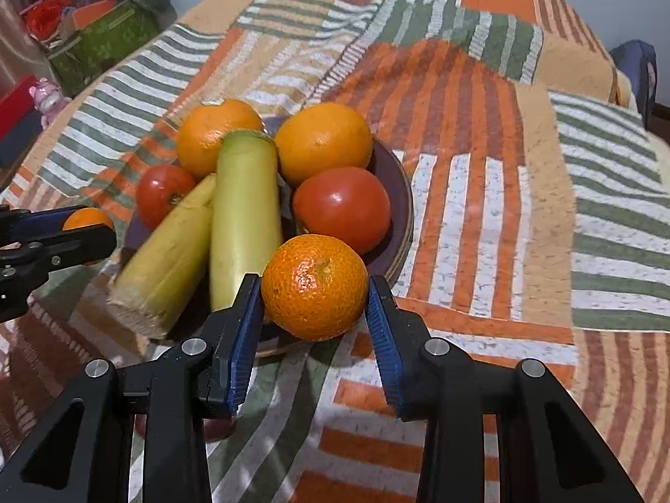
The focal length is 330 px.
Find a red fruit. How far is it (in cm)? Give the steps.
Position in the image: (340, 201)
Edge pixels: (301, 184), (390, 224)
Size in pixels = √((390 − 301)² + (224 − 184)²) = 98 px
Physical size ≈ 4.9 cm
Distance = focal length × physical size / size in pixels = 330 × 4.9 / 98 = 16.5 cm
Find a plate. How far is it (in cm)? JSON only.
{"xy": [384, 260], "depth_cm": 16.3}
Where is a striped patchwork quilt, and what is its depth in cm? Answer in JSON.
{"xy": [555, 242], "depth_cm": 15.6}
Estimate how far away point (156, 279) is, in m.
0.138
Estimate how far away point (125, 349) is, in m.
0.161
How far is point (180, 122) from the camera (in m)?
0.316
